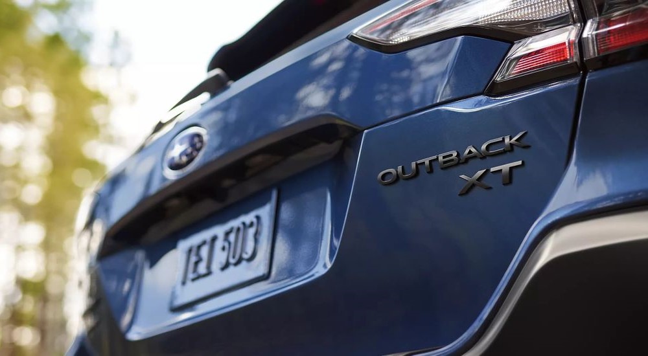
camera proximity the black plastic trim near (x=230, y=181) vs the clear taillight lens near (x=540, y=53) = the clear taillight lens
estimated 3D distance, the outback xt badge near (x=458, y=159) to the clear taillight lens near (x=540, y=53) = 0.2 metres
